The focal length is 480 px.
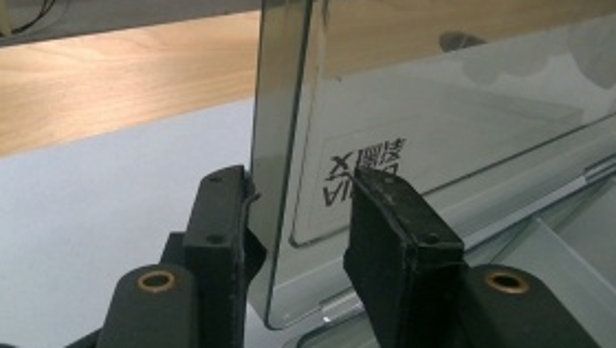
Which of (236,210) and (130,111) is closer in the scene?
(236,210)

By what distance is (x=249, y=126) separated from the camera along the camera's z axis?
0.719ft

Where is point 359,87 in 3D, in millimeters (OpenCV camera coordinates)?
(10, -17, 95)

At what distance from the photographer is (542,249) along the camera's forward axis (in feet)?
0.53

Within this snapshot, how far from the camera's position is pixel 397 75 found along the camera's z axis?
0.331ft

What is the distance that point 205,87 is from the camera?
26.5 cm

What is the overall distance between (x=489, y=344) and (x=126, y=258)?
0.13m

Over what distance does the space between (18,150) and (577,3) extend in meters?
0.21

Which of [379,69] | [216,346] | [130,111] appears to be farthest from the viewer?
[130,111]

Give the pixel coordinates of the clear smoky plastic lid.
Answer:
(469,124)

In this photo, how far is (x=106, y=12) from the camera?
142.3cm

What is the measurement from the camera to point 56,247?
152mm

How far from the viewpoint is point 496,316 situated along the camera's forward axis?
6.5 cm

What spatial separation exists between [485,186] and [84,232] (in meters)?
0.14

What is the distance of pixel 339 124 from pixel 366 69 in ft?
0.04

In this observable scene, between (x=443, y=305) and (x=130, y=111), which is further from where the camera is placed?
(x=130, y=111)

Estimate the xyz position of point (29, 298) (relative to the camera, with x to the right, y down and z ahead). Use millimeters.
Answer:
(-87, 39, 138)

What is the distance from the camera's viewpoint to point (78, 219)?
0.16 m
